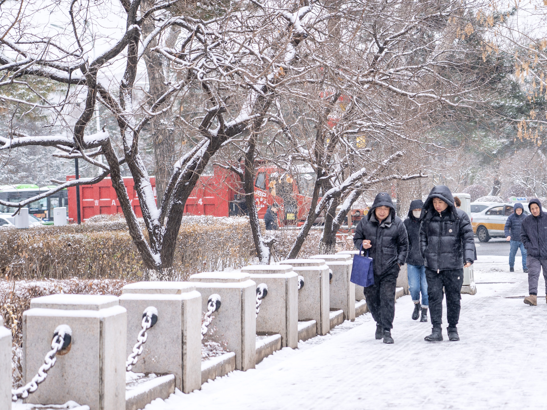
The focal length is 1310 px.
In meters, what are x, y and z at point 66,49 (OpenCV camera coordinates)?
(-2.76, -2.08, 17.60)

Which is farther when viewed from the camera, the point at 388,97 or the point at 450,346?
the point at 388,97

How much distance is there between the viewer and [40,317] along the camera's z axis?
890 cm

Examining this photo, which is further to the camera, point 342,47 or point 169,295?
point 342,47

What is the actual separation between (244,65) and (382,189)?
34.3 ft

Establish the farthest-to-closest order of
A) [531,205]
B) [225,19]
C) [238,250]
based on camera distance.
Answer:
[238,250]
[531,205]
[225,19]

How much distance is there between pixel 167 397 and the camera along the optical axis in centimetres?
1051

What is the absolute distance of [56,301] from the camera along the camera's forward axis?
896cm

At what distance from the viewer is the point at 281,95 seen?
19032 millimetres

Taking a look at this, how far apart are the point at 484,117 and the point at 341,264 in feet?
39.2

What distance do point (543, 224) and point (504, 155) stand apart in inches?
2125

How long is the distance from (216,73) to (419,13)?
7243mm

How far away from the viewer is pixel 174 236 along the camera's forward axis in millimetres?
20577

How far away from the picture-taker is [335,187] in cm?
2526

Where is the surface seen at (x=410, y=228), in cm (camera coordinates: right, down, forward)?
(201, 34, 1928)

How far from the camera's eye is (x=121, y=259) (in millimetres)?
24349

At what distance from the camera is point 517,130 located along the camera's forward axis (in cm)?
5770

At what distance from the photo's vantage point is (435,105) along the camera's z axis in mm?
26666

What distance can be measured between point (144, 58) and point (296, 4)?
20.0 ft

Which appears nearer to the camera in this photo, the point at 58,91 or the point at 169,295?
the point at 169,295

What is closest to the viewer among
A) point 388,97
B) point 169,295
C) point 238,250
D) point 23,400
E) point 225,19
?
point 23,400

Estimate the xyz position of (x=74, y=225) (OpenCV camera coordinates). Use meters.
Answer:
(-5.77, 0.58, 38.20)

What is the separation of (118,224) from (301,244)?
11.2m
